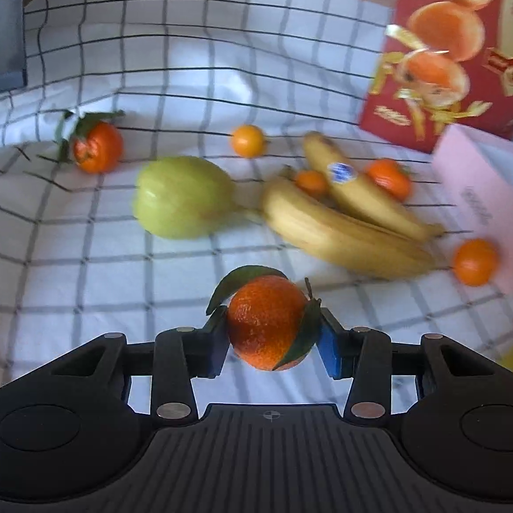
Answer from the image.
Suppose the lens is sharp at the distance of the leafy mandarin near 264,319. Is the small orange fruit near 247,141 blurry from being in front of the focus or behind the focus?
behind the focus
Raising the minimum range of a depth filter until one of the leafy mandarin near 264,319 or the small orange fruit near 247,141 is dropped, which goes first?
the leafy mandarin
